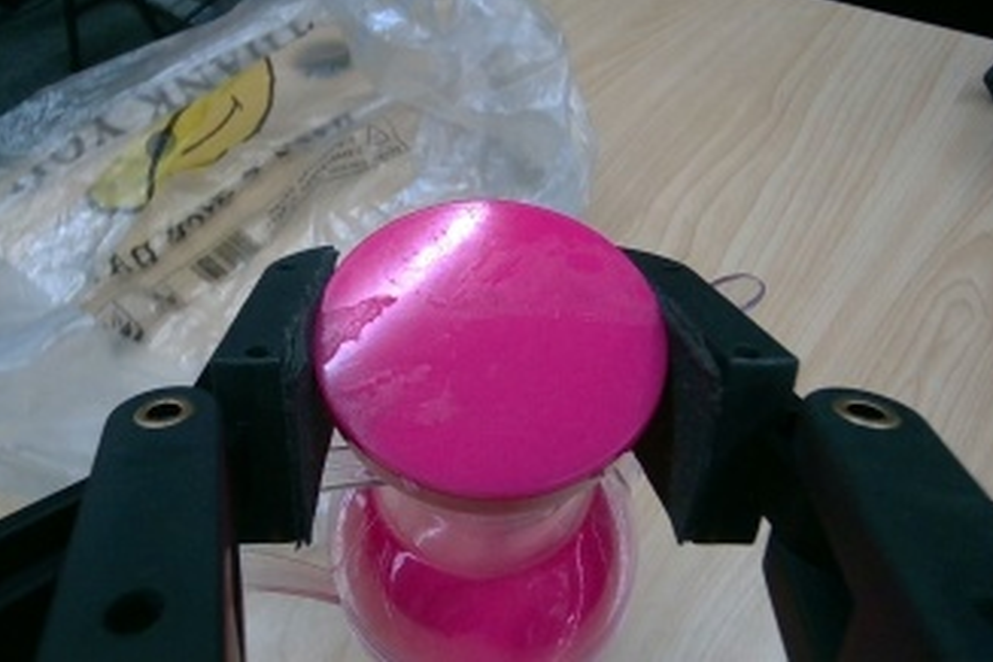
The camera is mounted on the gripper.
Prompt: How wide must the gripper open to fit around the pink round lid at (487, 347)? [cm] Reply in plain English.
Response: To grasp the pink round lid at (487, 347), the gripper must open about 4.6 cm.

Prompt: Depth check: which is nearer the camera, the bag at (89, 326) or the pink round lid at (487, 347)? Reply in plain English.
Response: Of the bag at (89, 326) and the pink round lid at (487, 347), the lower depth value goes to the pink round lid.

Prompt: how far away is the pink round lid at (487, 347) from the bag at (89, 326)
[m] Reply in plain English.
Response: Straight-line distance, the bag at (89, 326) to the pink round lid at (487, 347): 0.143 m.

